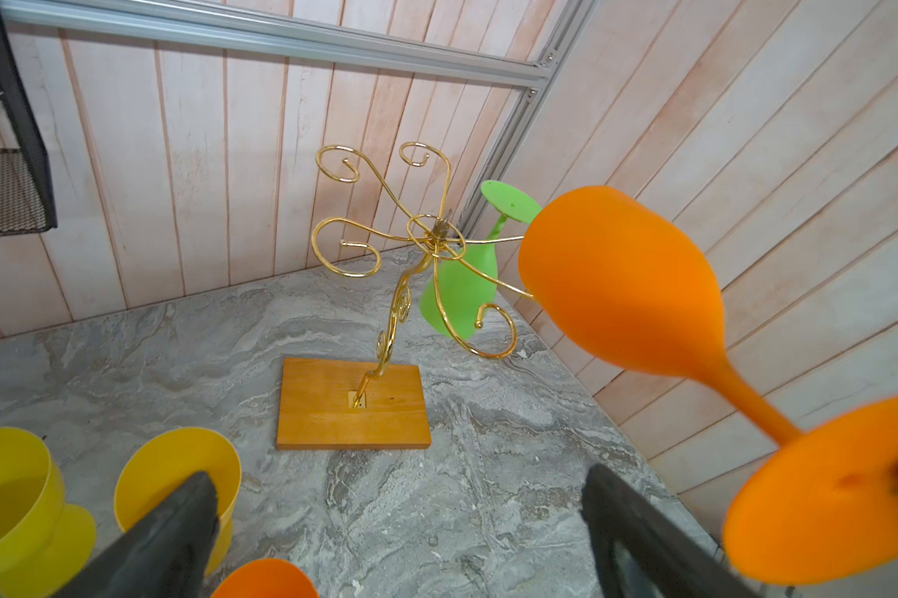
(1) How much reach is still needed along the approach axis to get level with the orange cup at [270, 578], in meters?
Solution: The orange cup at [270, 578]: 0.10 meters.
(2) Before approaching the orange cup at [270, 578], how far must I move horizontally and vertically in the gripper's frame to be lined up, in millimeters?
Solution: You'd move 96 millimeters left and 235 millimeters down.
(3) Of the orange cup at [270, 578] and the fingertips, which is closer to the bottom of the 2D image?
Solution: The orange cup at [270, 578] is closer to the bottom edge than the fingertips.
